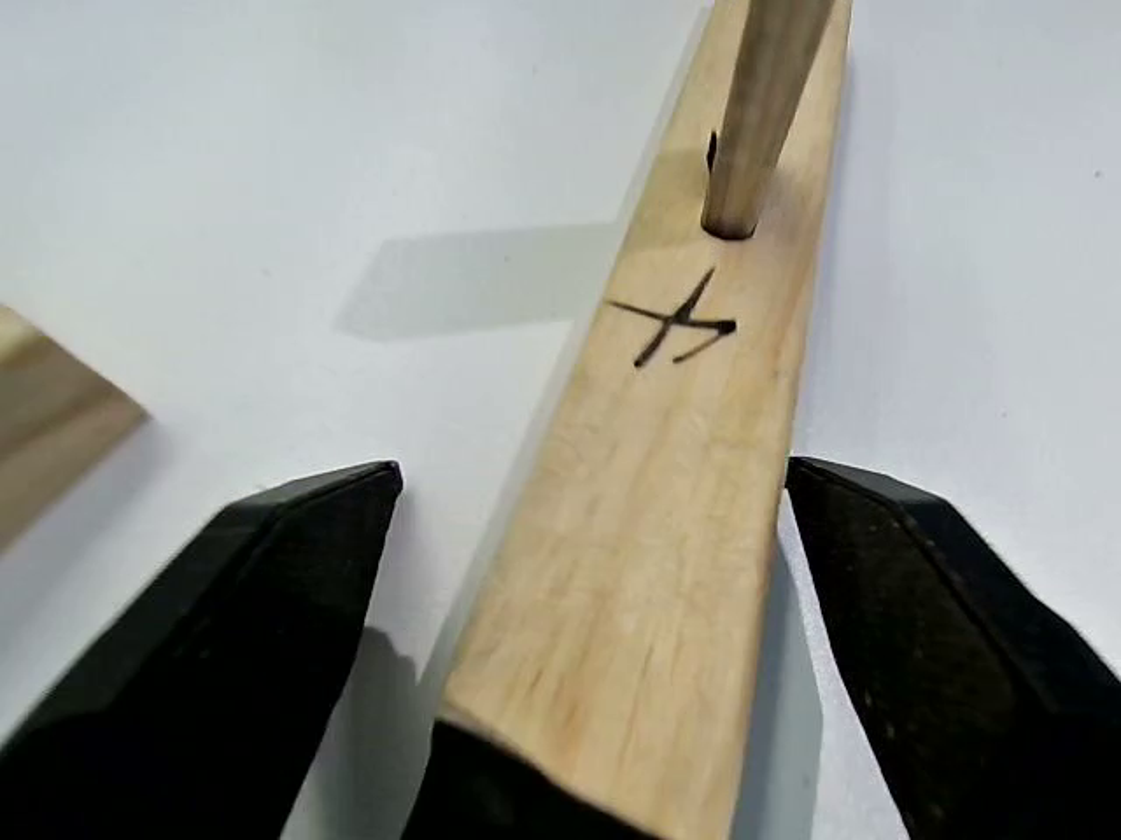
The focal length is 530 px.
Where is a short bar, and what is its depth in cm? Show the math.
Position in the image: (771, 105)
Endpoints: (728, 103), (791, 124)
Size in the image = sqrt((791 - 728)^2 + (124 - 103)^2) = 66 px
True size: about 1.1 cm
Distance = focal length * true size / size in the image = 530 * 1.1 / 66 = 8.8 cm
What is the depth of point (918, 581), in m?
0.063
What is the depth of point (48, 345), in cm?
8.3
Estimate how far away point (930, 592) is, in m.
0.061
